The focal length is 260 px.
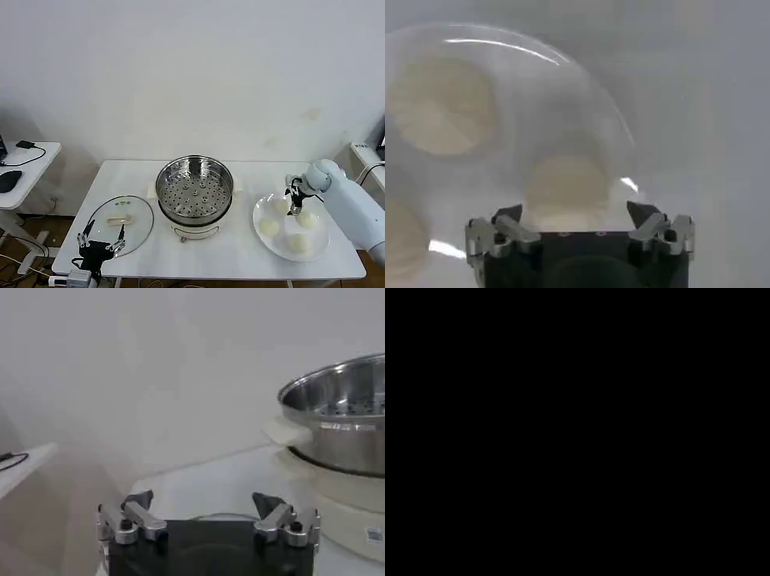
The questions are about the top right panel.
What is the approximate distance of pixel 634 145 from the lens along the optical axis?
27.0 centimetres

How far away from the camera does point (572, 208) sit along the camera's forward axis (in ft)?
0.83

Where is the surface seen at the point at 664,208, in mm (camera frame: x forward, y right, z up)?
(282, 94, -70)

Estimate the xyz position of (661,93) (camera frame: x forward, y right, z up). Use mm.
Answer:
(281, 90, 53)

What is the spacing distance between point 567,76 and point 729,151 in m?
0.21

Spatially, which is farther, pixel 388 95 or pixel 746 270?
pixel 746 270

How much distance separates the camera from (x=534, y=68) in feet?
0.75

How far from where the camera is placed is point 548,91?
23.7 cm

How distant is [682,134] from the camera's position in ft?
0.95

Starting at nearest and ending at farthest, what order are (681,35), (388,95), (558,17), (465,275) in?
(388,95) → (465,275) → (558,17) → (681,35)

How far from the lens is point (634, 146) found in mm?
268

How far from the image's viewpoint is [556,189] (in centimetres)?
24.9

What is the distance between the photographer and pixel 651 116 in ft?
0.91

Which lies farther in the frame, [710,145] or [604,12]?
[710,145]

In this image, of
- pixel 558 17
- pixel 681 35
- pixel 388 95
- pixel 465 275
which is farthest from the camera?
pixel 681 35

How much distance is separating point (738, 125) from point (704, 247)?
0.482 ft

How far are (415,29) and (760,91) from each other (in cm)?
36.9

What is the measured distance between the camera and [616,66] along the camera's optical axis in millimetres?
267

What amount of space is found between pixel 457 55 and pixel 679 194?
26.2cm

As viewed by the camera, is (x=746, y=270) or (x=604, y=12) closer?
(x=604, y=12)

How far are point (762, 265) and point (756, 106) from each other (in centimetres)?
19.3

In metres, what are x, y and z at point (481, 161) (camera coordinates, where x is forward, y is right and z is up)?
(0.229, -0.088, -0.016)

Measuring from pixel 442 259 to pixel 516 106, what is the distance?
0.15 meters
